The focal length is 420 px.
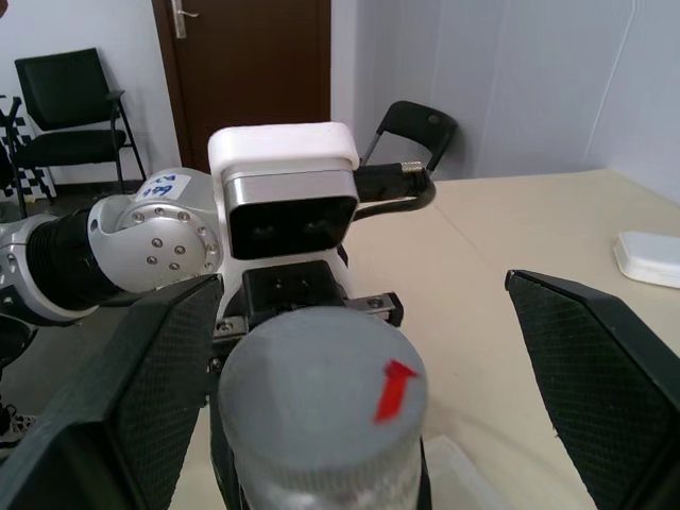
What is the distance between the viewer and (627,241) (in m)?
0.51

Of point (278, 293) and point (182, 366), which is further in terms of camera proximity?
point (278, 293)

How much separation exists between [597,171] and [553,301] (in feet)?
2.80

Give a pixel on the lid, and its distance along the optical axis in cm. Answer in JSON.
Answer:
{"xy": [318, 383], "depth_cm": 8.3}

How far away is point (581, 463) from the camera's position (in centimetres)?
7.4

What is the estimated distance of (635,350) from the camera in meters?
0.06

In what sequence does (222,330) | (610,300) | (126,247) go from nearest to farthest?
(610,300) < (222,330) < (126,247)

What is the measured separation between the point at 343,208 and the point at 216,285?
5.6 centimetres

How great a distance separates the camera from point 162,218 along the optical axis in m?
0.22

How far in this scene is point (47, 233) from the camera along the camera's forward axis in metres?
0.24

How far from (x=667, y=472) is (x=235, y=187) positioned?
11.0cm

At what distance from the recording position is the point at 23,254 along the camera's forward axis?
0.766 feet

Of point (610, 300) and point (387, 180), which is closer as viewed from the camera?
point (610, 300)

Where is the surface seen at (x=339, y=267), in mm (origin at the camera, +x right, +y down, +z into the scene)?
(3, 7, 166)

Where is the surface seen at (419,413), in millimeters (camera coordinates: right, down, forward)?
(18, 33, 83)

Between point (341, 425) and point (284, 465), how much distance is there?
12mm

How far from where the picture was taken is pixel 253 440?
7.9 centimetres

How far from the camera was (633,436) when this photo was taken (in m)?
0.06
